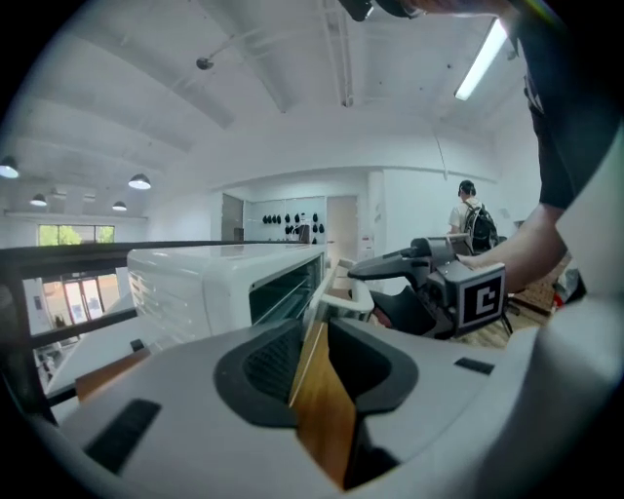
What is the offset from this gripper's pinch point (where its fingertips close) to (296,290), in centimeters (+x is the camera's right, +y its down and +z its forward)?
(-5.3, 6.8, 29.8)

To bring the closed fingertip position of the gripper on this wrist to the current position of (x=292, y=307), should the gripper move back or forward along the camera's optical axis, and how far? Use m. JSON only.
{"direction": "forward", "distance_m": 0.200}

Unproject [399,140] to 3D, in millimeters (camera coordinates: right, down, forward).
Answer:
(1346, -1681, 1799)

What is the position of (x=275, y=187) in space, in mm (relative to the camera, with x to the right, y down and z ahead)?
(-1144, -1864, 4248)

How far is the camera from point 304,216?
419.9cm

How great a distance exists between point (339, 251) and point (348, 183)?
6.385 ft

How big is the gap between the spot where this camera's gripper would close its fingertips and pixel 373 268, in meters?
0.106

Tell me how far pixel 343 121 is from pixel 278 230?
328.8 cm

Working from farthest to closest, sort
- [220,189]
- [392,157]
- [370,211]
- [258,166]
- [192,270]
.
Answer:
[370,211]
[220,189]
[258,166]
[392,157]
[192,270]

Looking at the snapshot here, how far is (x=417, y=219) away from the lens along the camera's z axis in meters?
1.870

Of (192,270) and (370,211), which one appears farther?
(370,211)

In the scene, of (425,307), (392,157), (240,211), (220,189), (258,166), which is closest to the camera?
(425,307)

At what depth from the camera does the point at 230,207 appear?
145.14 inches

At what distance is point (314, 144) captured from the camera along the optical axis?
2109mm

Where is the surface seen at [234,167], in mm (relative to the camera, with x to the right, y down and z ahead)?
(-1542, -1603, 2486)

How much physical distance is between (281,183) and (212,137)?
222.4cm

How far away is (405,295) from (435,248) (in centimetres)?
7.7

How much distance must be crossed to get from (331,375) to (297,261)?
273mm

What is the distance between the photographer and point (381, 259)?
19.0 cm

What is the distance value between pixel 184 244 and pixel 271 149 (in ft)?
8.219

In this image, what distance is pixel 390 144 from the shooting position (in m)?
1.837

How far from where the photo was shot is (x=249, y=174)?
2.412m

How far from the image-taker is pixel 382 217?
2.183 m

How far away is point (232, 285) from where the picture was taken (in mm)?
82

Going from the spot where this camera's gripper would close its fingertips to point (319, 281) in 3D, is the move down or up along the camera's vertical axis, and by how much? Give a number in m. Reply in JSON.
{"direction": "down", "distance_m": 0.040}

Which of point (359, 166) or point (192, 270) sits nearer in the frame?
point (192, 270)
